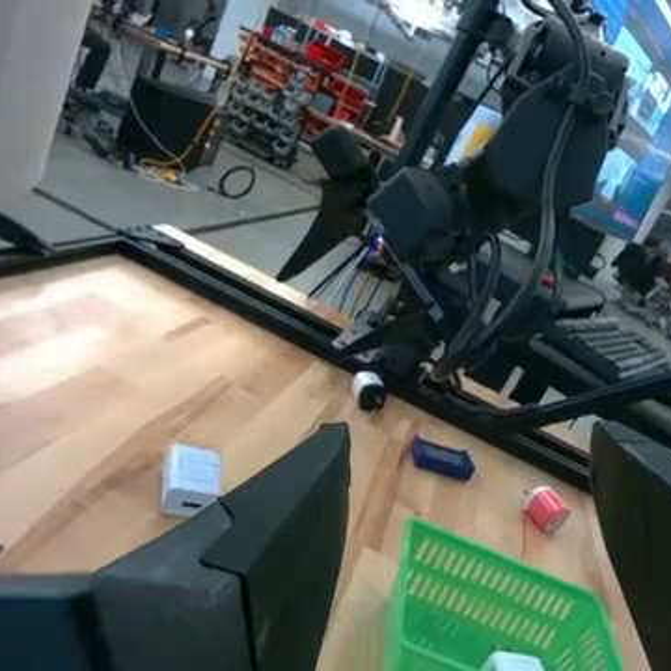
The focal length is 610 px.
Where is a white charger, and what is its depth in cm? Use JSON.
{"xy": [192, 472], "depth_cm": 40.2}
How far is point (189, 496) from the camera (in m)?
0.388
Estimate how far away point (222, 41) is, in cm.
448.6
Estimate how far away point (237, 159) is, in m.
5.188
